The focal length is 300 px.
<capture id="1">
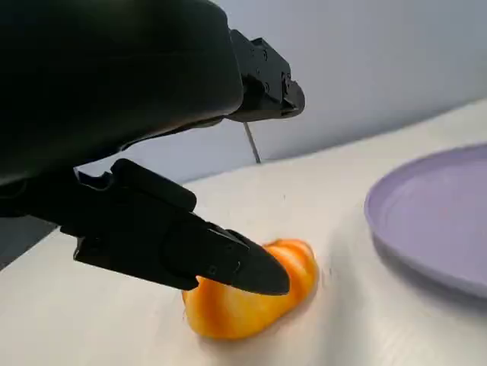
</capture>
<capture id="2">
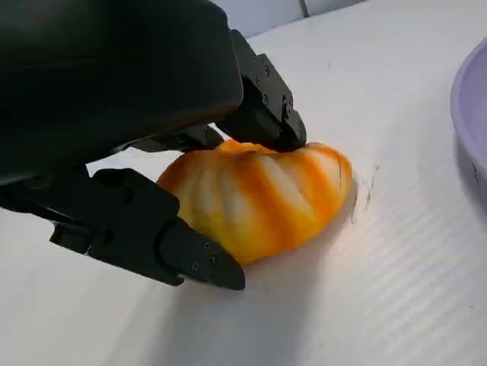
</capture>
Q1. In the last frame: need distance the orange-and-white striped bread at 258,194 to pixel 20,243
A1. 299 millimetres.

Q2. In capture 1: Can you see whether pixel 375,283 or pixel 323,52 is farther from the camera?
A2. Pixel 323,52.

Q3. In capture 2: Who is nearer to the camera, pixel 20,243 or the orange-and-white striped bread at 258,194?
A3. The orange-and-white striped bread at 258,194.

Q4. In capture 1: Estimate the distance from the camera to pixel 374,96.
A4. 419 millimetres.

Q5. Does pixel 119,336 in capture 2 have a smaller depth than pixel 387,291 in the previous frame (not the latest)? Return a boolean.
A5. True

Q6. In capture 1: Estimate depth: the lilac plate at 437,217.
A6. 233 millimetres.

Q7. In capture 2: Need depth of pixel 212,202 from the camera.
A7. 127 millimetres.

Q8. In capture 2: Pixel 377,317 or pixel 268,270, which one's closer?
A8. Pixel 377,317.

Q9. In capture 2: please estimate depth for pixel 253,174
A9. 127 millimetres.

